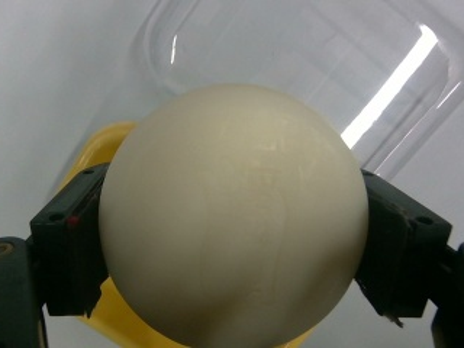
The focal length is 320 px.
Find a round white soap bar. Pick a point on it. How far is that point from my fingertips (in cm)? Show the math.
Where the fingertips would meet: at (221, 195), depth ≈ 11.4 cm
Round white soap bar: at (234, 199), depth ≈ 7.0 cm
Ahead = object depth − fingertip depth = 7.0 − 11.4 = -4.4 cm
Right of the fingertips ≈ -0.1 cm
Down from the fingertips ≈ -0.2 cm
Distance = √(ahead² + right² + down²) = √((-4.4)² + (-0.1)² + (-0.2)²) = 4.4 cm
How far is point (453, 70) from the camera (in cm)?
14.9
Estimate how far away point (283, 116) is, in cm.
7.2
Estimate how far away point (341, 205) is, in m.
0.073
